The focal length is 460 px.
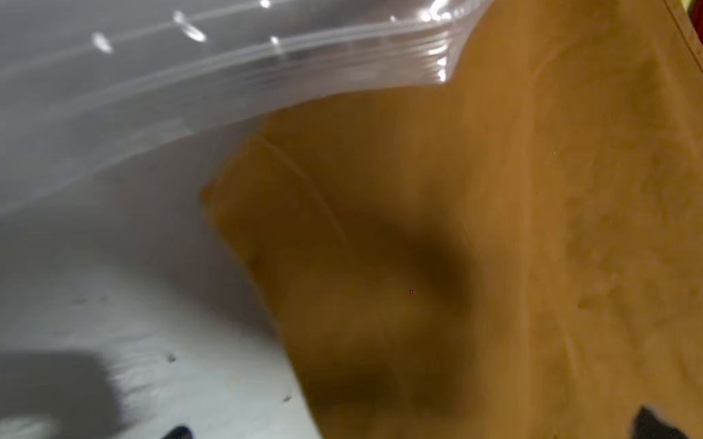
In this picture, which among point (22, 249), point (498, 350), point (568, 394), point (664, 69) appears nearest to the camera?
point (22, 249)

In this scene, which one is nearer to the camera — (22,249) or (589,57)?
(22,249)

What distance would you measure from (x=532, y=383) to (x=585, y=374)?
3.0 centimetres

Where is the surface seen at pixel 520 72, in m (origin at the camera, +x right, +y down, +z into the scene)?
(0.052, -0.042, 0.131)

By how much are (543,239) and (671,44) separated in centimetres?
10.3

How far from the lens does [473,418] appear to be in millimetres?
110

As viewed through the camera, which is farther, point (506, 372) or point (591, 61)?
point (591, 61)

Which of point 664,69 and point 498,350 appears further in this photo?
point 664,69

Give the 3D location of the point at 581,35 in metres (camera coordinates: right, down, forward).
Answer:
(0.087, -0.065, 0.158)

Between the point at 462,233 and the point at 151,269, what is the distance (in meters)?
0.070

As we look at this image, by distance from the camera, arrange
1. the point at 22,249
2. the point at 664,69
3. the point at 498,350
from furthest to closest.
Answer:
the point at 664,69
the point at 498,350
the point at 22,249

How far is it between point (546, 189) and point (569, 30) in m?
0.059

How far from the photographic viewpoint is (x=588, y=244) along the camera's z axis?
160mm

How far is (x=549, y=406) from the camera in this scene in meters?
0.141

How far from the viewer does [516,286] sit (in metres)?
0.122

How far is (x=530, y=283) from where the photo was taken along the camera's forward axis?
138 mm

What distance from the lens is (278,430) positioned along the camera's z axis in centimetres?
14.8

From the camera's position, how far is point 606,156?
0.162 metres

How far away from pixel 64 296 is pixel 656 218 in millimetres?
190

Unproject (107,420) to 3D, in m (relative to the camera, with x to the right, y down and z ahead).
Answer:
(-0.051, 0.040, 0.110)

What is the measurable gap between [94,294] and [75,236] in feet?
0.040

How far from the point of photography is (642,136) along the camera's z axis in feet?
0.544

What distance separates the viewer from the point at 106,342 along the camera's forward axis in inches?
4.19
